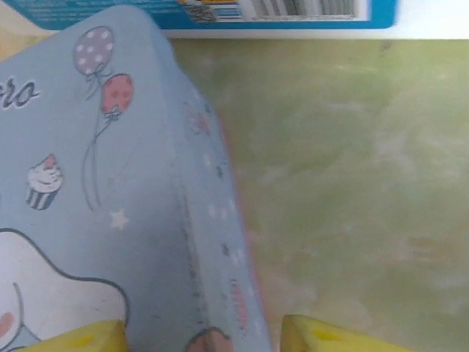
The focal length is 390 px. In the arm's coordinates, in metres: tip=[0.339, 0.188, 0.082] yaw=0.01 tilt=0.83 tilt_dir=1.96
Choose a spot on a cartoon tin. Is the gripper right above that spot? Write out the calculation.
Cartoon tin: pixel (22, 194)
Where the gripper would land: (202, 337)
Error right in the image ≈ -0.059 m
Error up in the image ≈ 0.043 m
Image right, in the arm's axes = (cos(yaw), sin(yaw)) = (cos(0.01), sin(0.01)) = (1.000, 0.010)
Image up, in the arm's axes = (-sin(yaw), cos(yaw)) = (-0.010, 1.000)
Move = error right × image right + error up × image up = -0.059 × (1.000, 0.010) + 0.043 × (-0.010, 1.000) = (-0.059, 0.042) m
Goal = tip + move = (0.339, 0.188) + (-0.059, 0.042) = (0.280, 0.230) m
Distance to move = √((-0.059)² + 0.042²) = 0.072 m
Lined up (within 0.02 m)? 0.072 ≥ 0.02, so no
